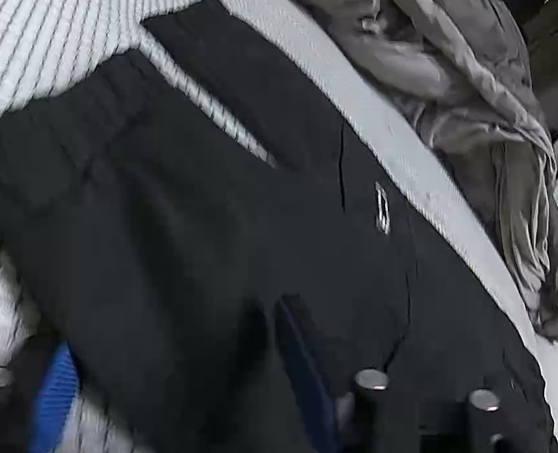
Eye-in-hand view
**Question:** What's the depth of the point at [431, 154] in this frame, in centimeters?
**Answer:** 90.1 centimeters

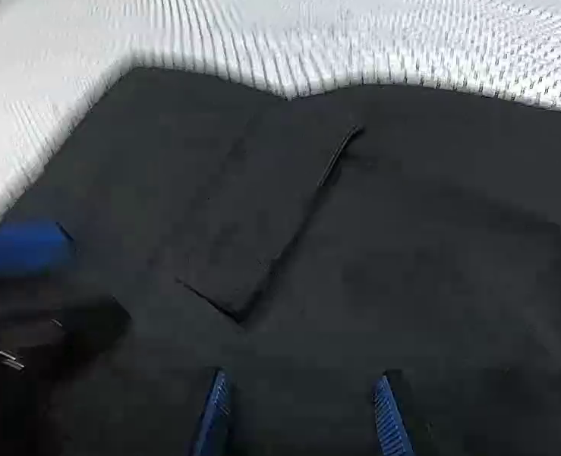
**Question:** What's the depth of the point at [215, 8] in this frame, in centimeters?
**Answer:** 38.4 centimeters

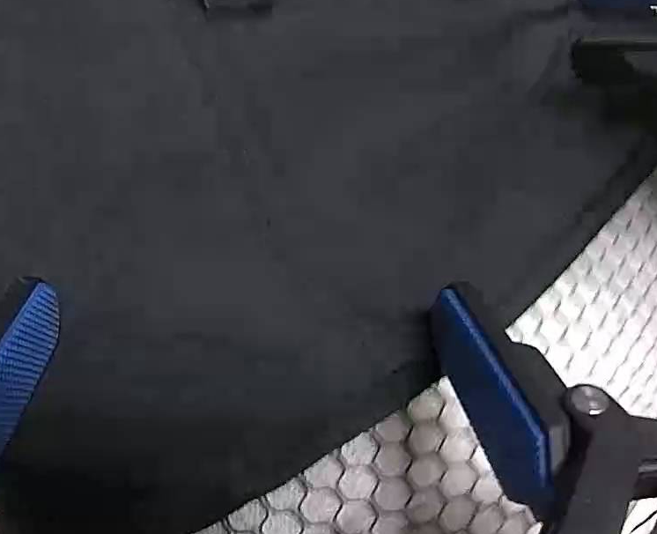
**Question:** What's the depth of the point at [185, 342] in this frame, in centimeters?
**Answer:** 13.4 centimeters

